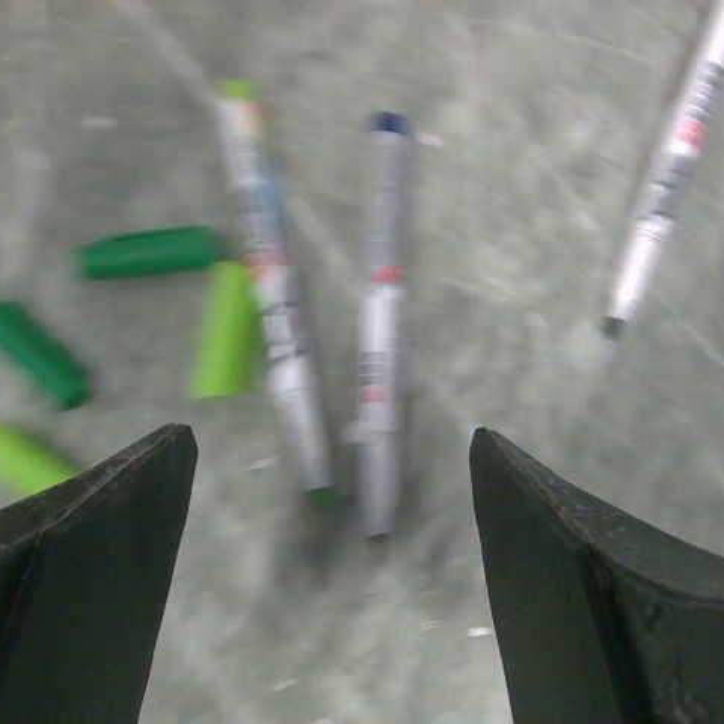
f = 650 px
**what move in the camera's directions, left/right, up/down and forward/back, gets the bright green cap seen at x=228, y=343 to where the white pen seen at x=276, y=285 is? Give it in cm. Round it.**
1 cm right, 2 cm up, 1 cm forward.

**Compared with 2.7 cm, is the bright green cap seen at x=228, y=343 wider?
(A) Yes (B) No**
(B)

